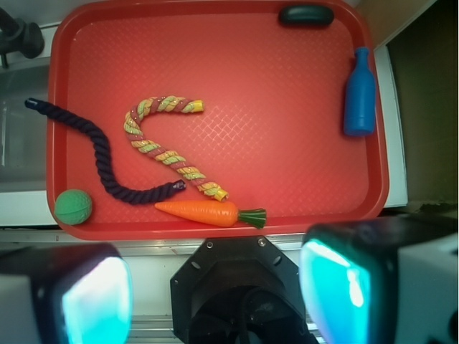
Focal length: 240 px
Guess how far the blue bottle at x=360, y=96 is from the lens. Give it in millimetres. Somewhere near 281 millimetres.
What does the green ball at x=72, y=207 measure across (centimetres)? Best guess: 4.2 centimetres.
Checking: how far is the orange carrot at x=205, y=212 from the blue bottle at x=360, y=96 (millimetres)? Somewhere around 236 millimetres.
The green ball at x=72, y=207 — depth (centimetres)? It's about 26.7 centimetres away.
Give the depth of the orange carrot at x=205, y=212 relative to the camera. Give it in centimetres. The orange carrot at x=205, y=212 sits about 27.5 centimetres away.
